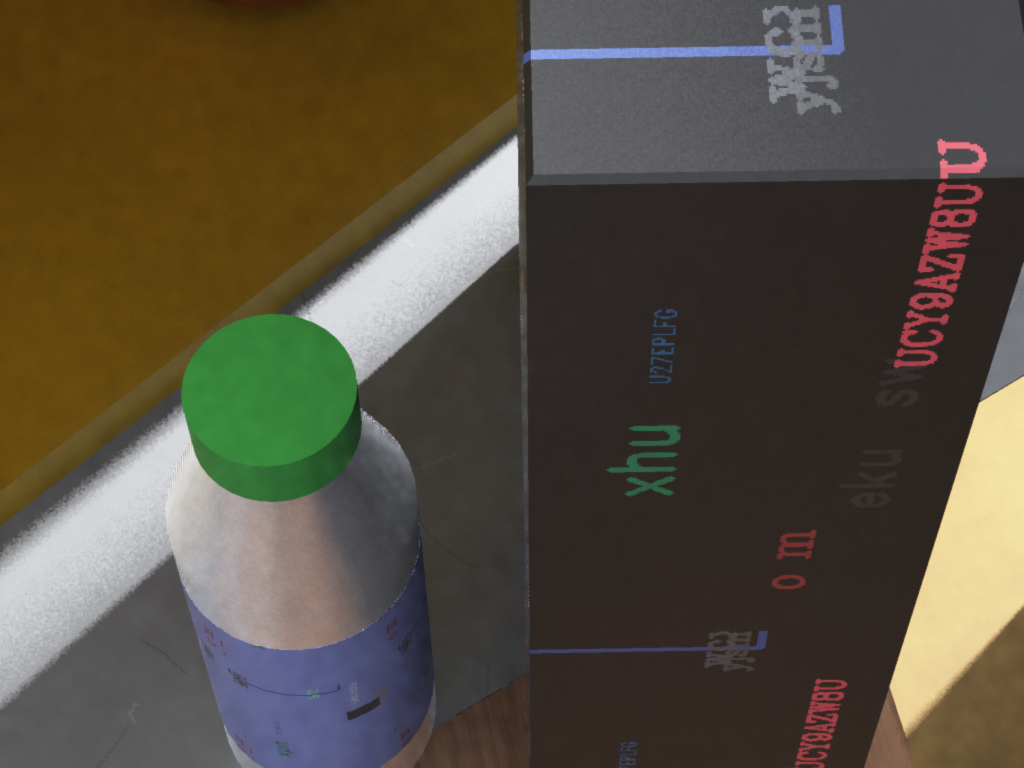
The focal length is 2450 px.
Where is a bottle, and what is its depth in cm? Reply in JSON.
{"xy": [301, 554], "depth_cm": 43.4}
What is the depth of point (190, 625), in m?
0.550
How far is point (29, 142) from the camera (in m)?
0.601
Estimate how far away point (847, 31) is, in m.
0.259
